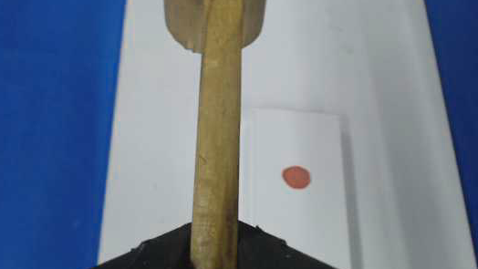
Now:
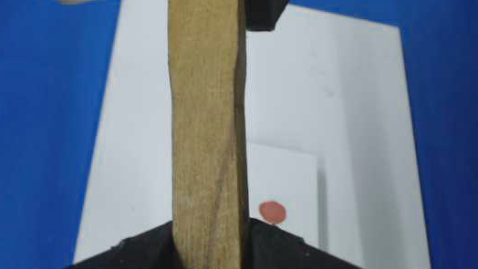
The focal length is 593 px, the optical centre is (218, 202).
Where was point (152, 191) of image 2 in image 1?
[172, 170]
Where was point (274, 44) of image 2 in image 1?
[286, 6]
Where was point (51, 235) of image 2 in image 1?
[76, 223]
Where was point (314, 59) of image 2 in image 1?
[330, 17]
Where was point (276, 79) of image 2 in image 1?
[292, 42]
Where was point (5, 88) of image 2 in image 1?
[19, 82]
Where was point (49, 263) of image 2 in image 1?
[76, 250]
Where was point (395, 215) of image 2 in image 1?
[427, 171]
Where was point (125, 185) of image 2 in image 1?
[144, 166]
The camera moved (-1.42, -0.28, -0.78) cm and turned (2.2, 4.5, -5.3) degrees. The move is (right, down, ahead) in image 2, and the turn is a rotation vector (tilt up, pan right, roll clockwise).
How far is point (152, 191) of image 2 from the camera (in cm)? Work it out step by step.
Match in image 1: (172, 170)
Lens distortion: small
Without the rotation = (172, 170) rotated by (-2.2, -4.5, 5.3) degrees = (127, 186)
Shift in x = 127 - 152 = -25 px
Pixels from centre = 127 - 218 = -91 px
Depth = (focal length * move right - pixels from centre * move ahead) / shift = (593 * (-1.42) - (-91) * (-0.78)) / (-25) = (-842.06 - 70.98) / (-25) = -913.04 / (-25) = 36.5 cm
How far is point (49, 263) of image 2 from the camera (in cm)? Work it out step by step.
Match in image 1: (76, 250)
Lens distortion: small
Without the rotation = (76, 250) rotated by (-2.2, -4.5, 5.3) degrees = (20, 258)
Shift in x = 20 - 49 = -29 px
Pixels from centre = 20 - 218 = -198 px
Depth = (focal length * move right - pixels from centre * move ahead) / shift = (593 * (-1.42) - (-198) * (-0.78)) / (-29) = (-842.06 - 154.44) / (-29) = -996.5 / (-29) = 34.4 cm
